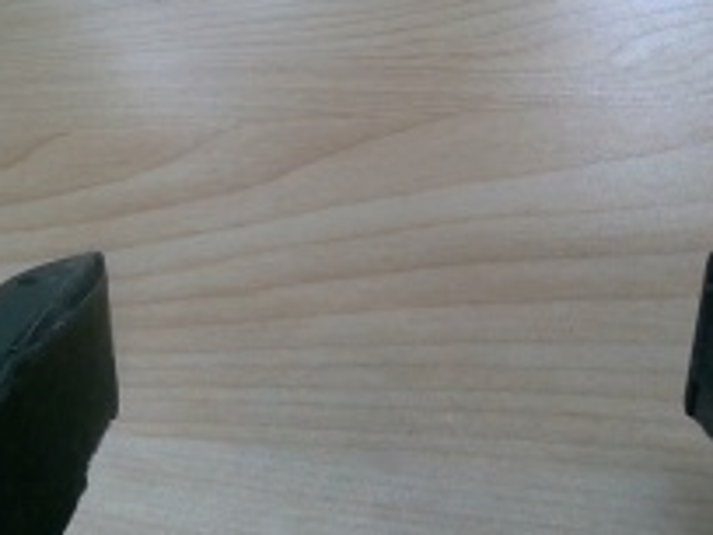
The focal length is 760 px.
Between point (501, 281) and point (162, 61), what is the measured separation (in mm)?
130

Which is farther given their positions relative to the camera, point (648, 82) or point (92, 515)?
point (648, 82)

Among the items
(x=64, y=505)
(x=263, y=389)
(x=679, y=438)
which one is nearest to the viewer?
(x=64, y=505)

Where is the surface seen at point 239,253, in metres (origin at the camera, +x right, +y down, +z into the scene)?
(-0.026, -0.003, 0.166)

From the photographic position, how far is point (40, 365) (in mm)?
76

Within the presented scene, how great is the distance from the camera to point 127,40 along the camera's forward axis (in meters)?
0.234

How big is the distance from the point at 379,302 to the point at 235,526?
4.9 centimetres

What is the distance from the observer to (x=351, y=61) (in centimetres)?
20.0

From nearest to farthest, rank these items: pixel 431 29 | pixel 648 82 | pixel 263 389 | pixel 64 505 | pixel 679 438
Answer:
1. pixel 64 505
2. pixel 679 438
3. pixel 263 389
4. pixel 648 82
5. pixel 431 29

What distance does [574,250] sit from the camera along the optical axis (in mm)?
147

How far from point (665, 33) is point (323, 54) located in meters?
0.086

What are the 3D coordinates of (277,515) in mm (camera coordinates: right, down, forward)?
(-13, 41, 126)

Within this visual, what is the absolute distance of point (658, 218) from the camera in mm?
147

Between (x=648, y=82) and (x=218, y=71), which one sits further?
(x=218, y=71)

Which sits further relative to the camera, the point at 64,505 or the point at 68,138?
the point at 68,138

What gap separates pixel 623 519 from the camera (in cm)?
11.4

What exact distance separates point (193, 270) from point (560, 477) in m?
0.087

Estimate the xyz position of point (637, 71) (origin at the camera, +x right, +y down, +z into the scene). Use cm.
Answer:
(6.4, -4.5, 17.3)

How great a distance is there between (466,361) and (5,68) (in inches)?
7.41

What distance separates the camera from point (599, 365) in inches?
5.15

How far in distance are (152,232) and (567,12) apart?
117 millimetres

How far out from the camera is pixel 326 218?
0.166 m

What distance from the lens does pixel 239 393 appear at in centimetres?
14.3
